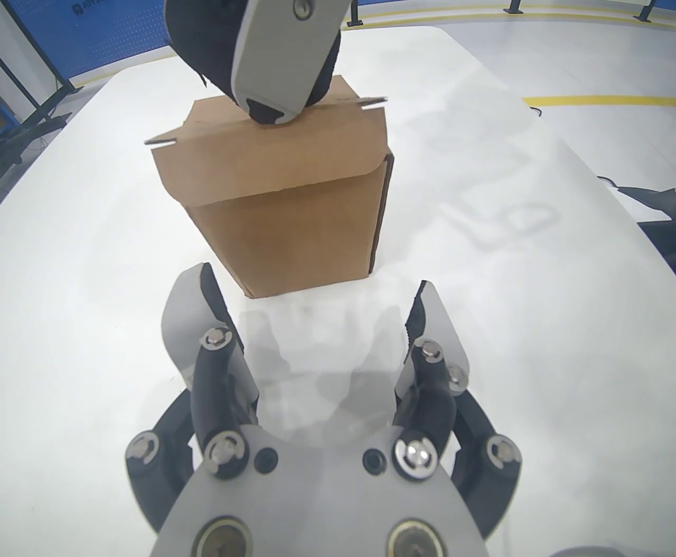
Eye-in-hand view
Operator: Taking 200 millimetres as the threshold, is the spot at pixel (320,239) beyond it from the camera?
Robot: nope
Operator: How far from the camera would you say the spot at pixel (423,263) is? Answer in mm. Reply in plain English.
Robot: The spot at pixel (423,263) lies at roughly 165 millimetres from the camera.
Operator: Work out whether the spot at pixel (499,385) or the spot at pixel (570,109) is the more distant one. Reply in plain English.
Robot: Looking at the spot at pixel (499,385) and the spot at pixel (570,109), the one further back is the spot at pixel (570,109).
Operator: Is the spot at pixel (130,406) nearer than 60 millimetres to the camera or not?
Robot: nope
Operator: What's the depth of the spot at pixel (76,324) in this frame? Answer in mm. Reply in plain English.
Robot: The spot at pixel (76,324) has a depth from the camera of 162 millimetres.
